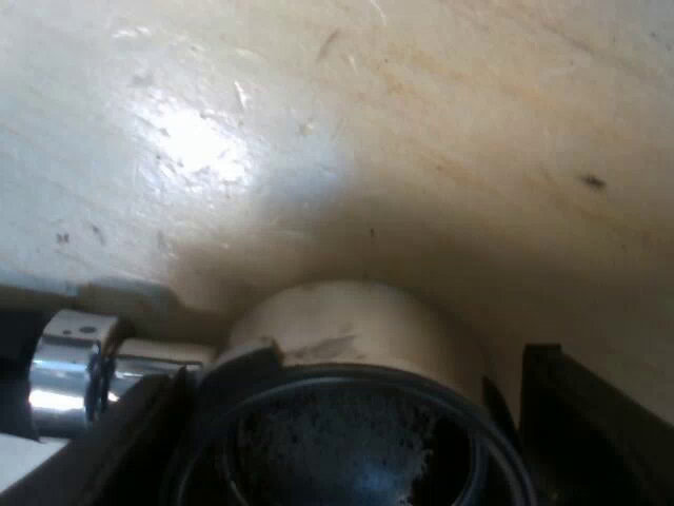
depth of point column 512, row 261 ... 120 mm
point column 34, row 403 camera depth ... 116 mm
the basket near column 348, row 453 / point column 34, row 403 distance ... 57 mm
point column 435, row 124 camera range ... 113 mm
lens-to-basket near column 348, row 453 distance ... 116 mm
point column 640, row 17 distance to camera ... 105 mm
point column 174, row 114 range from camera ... 116 mm
